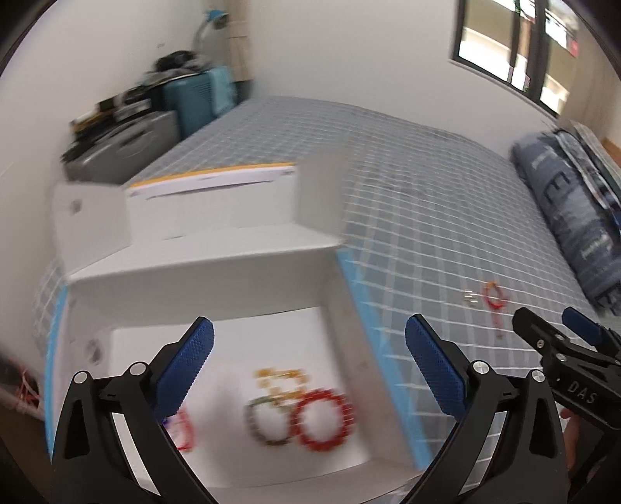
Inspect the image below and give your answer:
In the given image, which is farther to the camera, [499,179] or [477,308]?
[499,179]

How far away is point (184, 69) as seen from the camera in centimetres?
68.2

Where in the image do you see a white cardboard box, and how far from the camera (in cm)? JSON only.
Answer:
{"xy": [202, 264], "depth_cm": 21.4}

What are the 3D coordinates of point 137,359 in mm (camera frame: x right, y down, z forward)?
(-230, 140, 235)

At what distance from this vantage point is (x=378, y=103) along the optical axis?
3.100 feet

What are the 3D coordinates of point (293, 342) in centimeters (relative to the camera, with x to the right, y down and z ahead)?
(-2.0, 11.1, 28.8)

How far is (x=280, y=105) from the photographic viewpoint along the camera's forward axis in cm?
95.6

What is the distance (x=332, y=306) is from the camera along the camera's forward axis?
29.1 centimetres

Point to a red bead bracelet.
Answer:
(306, 440)

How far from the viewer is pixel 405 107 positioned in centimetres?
91.3

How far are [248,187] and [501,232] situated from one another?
68.4 centimetres

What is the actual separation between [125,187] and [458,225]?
75.4 centimetres

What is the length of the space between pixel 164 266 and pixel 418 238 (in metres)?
0.45

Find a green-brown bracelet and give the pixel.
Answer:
[250,421]

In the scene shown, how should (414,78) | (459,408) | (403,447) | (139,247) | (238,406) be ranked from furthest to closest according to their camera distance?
(414,78) > (139,247) > (238,406) > (403,447) > (459,408)

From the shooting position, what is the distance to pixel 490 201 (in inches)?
25.12

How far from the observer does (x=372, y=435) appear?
195 millimetres

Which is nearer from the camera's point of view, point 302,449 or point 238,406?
point 302,449

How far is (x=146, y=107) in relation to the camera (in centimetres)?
60.4

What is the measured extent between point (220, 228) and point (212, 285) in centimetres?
20.8
